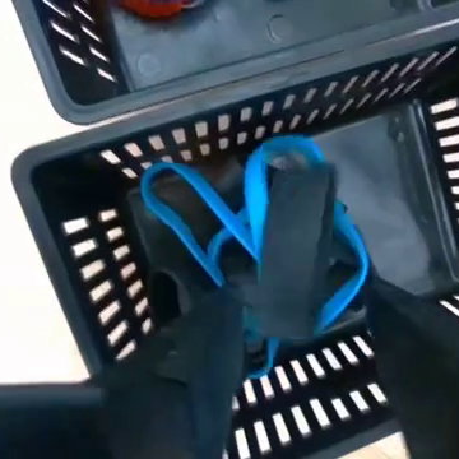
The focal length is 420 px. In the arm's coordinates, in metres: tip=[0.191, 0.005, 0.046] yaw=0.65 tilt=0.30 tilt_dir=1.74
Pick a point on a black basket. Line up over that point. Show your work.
Black basket: at (435, 97)
Where the gripper would land: (306, 292)
Gap right in the picture ~ 0.062 m
Gap up in the picture ~ 0.066 m
Picture right, in the arm's axes = (cos(yaw), sin(yaw)) = (cos(0.65), sin(0.65)) = (0.796, 0.605)
Picture up, in the arm's axes = (-sin(yaw), cos(yaw)) = (-0.605, 0.796)
Move = gap right * picture right + gap up * picture up = 0.062 * (0.796, 0.605) + 0.066 * (-0.605, 0.796) = (0.009, 0.090) m
Goal = tip + move = (0.191, 0.005) + (0.009, 0.090) = (0.200, 0.095) m
Distance to move = sqrt(0.009**2 + 0.090**2) = 0.090 m
Already lined up (within 0.02 m)? 0.090 >= 0.02, so no
